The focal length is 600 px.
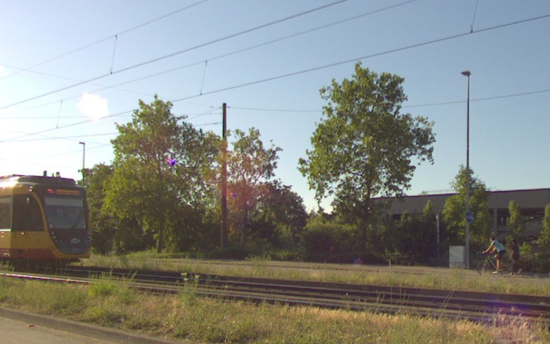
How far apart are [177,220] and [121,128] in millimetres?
9985

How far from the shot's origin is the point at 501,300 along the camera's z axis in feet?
43.1

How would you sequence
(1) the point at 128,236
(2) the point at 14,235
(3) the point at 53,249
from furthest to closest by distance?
(1) the point at 128,236
(2) the point at 14,235
(3) the point at 53,249

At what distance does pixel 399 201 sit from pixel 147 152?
25.1 metres

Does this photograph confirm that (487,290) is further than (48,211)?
No

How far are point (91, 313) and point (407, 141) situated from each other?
87.5 feet

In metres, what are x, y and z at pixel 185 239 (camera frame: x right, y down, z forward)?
(-7.65, 5.64, 51.94)

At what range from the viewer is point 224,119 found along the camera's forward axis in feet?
154

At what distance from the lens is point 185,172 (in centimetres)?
5259

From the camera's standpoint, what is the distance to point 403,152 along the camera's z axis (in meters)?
34.4

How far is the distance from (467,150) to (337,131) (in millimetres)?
7806

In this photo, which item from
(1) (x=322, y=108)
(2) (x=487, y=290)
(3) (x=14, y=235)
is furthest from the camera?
(1) (x=322, y=108)

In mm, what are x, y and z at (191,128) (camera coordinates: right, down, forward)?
(-6459, -3194, 47388)

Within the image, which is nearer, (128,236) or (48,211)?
(48,211)

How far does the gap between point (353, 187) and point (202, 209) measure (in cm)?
2333

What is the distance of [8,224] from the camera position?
29801 millimetres

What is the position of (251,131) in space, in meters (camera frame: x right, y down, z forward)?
(-1.62, -2.70, 42.26)

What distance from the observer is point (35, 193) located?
75.3ft

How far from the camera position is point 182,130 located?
52.3 metres

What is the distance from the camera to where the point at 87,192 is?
2357 centimetres

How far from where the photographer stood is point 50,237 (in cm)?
2223

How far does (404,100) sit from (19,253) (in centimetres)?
2252

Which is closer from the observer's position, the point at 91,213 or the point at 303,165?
the point at 91,213
